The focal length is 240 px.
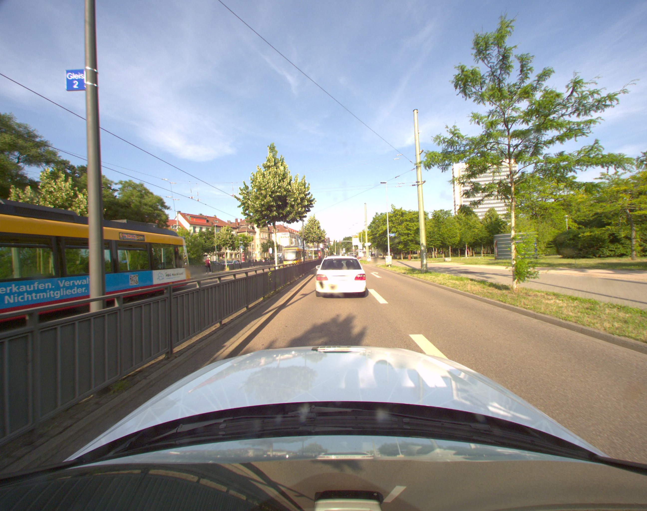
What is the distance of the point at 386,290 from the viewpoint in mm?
9998

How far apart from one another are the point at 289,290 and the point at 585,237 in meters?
23.8

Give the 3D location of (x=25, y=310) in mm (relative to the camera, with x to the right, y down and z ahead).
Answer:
(-2155, 393, 1726)

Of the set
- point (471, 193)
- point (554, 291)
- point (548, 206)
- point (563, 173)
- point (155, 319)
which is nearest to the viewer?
point (155, 319)

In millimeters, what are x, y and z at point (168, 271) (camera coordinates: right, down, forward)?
(-7975, 838, 12076)

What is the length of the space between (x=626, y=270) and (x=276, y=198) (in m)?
16.8

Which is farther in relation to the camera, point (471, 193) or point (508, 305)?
point (471, 193)

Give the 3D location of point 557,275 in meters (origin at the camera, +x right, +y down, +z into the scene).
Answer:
(10.27, 0.95, 10.85)

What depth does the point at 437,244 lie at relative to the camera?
50.0 meters

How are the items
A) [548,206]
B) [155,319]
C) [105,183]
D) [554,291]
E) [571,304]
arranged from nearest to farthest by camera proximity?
[105,183] < [155,319] < [571,304] < [554,291] < [548,206]

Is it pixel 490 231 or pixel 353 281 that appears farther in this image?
pixel 490 231

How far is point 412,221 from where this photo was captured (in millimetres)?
42511

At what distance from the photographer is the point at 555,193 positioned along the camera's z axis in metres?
33.6

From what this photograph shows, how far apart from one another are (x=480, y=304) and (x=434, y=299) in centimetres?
135

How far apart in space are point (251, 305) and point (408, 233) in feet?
128

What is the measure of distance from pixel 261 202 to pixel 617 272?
16198 mm

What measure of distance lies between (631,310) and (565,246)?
23830 millimetres

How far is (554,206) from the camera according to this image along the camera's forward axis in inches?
1259

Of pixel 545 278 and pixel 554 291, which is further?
pixel 545 278

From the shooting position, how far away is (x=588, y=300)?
19.5ft

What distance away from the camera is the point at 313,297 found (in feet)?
28.3

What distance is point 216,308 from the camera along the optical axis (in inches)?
177

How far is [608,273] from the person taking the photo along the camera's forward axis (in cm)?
1071
